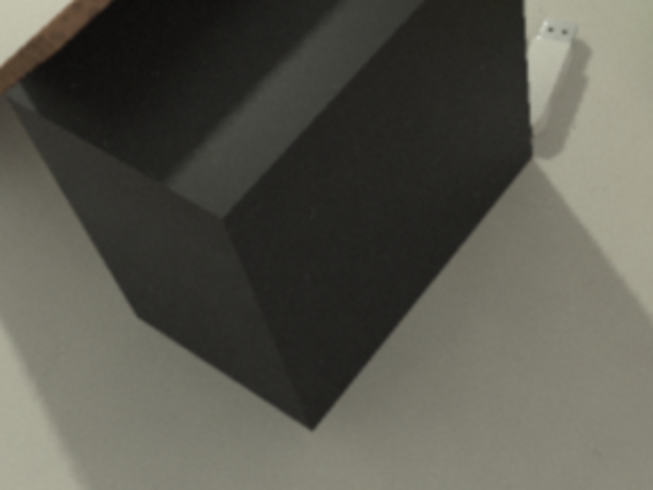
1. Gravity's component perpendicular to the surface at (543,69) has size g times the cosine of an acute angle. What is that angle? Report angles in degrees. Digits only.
0
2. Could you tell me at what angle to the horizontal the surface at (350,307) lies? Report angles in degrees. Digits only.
90
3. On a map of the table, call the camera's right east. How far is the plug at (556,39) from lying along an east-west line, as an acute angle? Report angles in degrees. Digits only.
67
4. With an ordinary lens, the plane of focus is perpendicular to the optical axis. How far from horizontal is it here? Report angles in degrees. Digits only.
36
